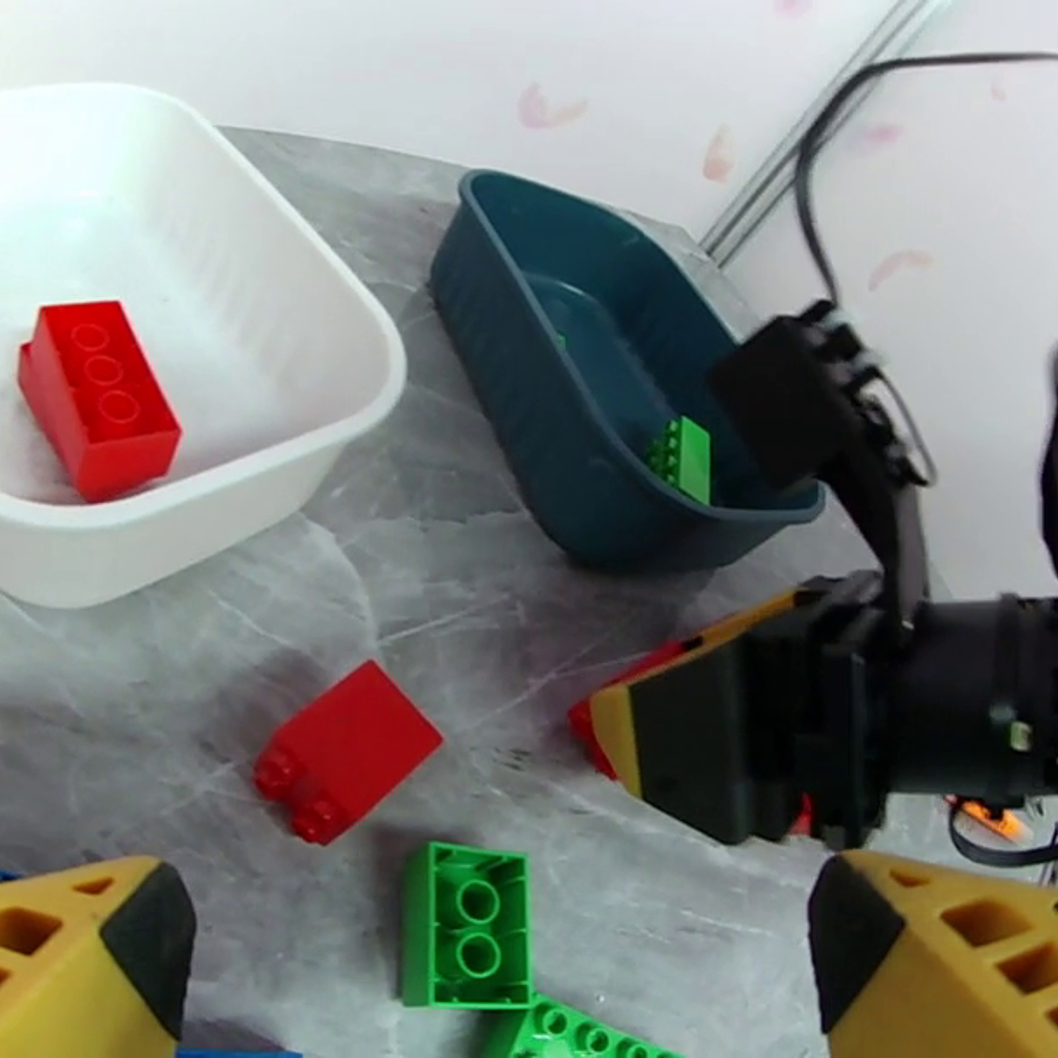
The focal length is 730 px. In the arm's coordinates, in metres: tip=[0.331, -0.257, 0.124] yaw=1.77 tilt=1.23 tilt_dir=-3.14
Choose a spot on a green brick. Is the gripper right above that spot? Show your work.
Green brick: at (465, 961)
Going straight down, the gripper lands at: (298, 967)
Error right in the picture ≈ 0.045 m
Error up in the picture ≈ 0.006 m
Picture right, in the arm's axes = (cos(yaw), sin(yaw)) = (cos(1.77), sin(1.77)) = (-0.198, 0.980)
Picture up, in the arm's axes = (-sin(yaw), cos(yaw)) = (-0.980, -0.198)
Move = error right · picture right + error up · picture up = 0.045 · (-0.198, 0.980) + 0.006 · (-0.980, -0.198) = (-0.015, 0.043) m
Target = tip + move = (0.331, -0.257) + (-0.015, 0.043) = (0.316, -0.214) m
Length of the move = √((-0.015)² + 0.043²) = 0.046 m
Lined up (within 0.02 m)? 0.046 ≥ 0.02, so no
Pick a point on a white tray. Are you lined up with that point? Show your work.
White tray: at (14, 204)
Going straight down, the gripper lands at: (298, 967)
Error right in the picture ≈ -0.209 m
Error up in the picture ≈ 0.268 m
Picture right, in the arm's axes = (cos(yaw), sin(yaw)) = (cos(1.77), sin(1.77)) = (-0.198, 0.980)
Picture up, in the arm's axes = (-sin(yaw), cos(yaw)) = (-0.980, -0.198)
Move = error right · picture right + error up · picture up = -0.209 · (-0.198, 0.980) + 0.268 · (-0.980, -0.198) = (-0.221, -0.258) m
Target = tip + move = (0.331, -0.257) + (-0.221, -0.258) = (0.110, -0.515) m
Length of the move = √((-0.221)² + (-0.258)²) = 0.340 m
Lined up (within 0.02 m)? 0.340 ≥ 0.02, so no
